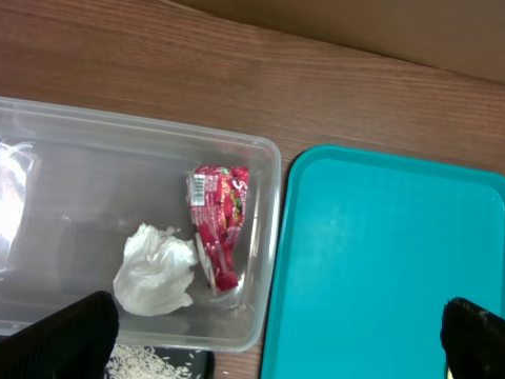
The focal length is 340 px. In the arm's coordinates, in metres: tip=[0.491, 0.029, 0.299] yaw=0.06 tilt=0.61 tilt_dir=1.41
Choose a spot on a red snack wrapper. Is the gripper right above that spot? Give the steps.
Red snack wrapper: pixel (218, 183)
Spot straight below the gripper: (240, 256)
Gap right in the image ≈ -0.026 m
Gap up in the image ≈ 0.079 m
Image right, in the arm's axes = (cos(yaw), sin(yaw)) = (cos(0.06), sin(0.06)) = (0.998, 0.060)
Image up, in the arm's axes = (-sin(yaw), cos(yaw)) = (-0.060, 0.998)
Move = gap right * image right + gap up * image up = -0.026 * (0.998, 0.060) + 0.079 * (-0.060, 0.998) = (-0.031, 0.077) m
Goal = tip + move = (0.491, 0.029) + (-0.031, 0.077) = (0.460, 0.106) m
Length of the move = sqrt((-0.031)^2 + 0.077^2) = 0.083 m
Lined up (within 0.02 m)? 0.083 >= 0.02, so no
